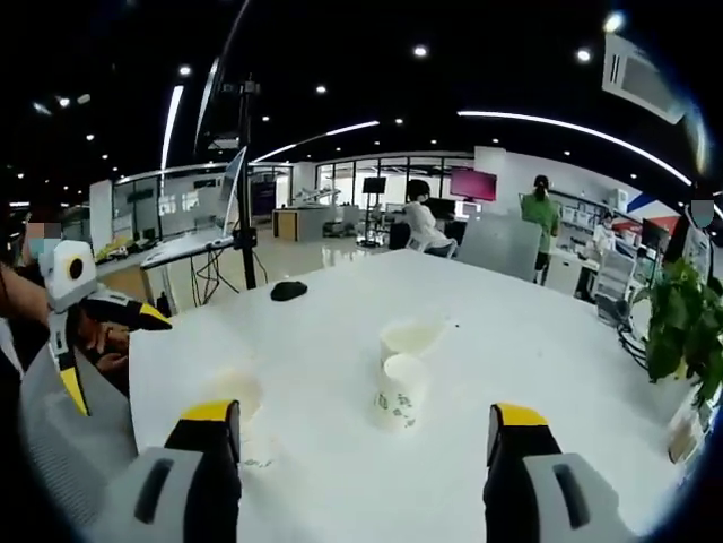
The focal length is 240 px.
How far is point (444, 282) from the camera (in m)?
0.764
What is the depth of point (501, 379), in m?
0.328
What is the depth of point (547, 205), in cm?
165.0
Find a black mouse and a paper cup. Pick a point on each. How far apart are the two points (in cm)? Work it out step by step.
Black mouse: at (285, 291), depth: about 58.9 cm
Paper cup: at (402, 381), depth: about 22.4 cm
Gap in the image plane: about 25.4 cm
Depth gap = 58.9 - 22.4 = 36.5 cm
Straight-line distance = sqrt(gap in the image plane^2 + depth gap^2) = sqrt(25.4^2 + 36.5^2) = 44.5 cm
